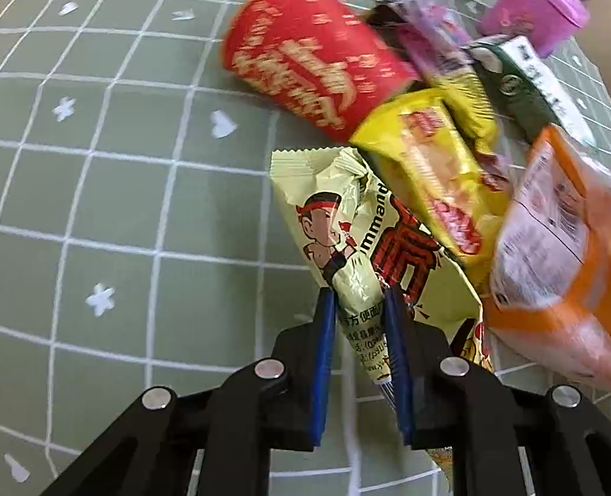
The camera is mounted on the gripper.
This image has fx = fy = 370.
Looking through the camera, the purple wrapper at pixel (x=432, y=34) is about 0.202 m away.
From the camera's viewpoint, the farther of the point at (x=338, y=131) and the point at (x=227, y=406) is the point at (x=338, y=131).
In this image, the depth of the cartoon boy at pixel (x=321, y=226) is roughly 0.124 m.
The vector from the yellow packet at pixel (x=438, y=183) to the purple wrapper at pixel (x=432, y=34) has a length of 0.112 m.
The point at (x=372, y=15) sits 0.224 m from the camera.
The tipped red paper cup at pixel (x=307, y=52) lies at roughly 0.156 m from the camera.
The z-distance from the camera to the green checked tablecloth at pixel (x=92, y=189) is 0.163 m.
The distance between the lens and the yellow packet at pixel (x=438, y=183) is 0.177 m.
